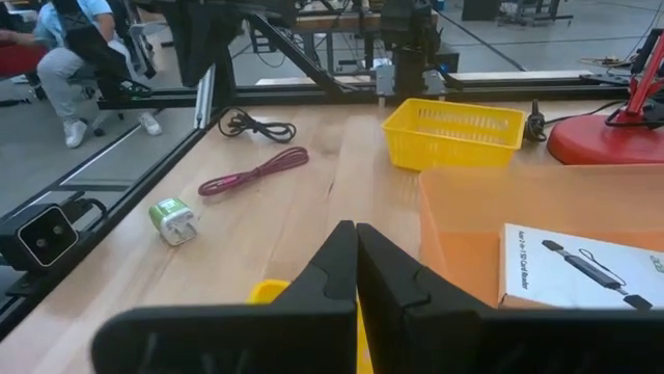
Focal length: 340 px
- Compute the distance along the gripper's forward axis from the finger tips to the yellow bin at <268, 289>. Answer in cm.
= 7.8
- What left-right shift would put the TCP in line with the white box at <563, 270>? Answer in cm. Use signs: + is right.
= +16.8
- Check whether the basket at <480, 145> lies right of the TCP. True or false?
= True.
- The yellow bin at <268, 289> sits on which side of the fingers, left or right?
= left
- How far do you have to raise or lower the gripper, in its own frame, to point straight at the yellow bin at <268, 289>? Answer in cm. Use signs: + is up.
= -7.8
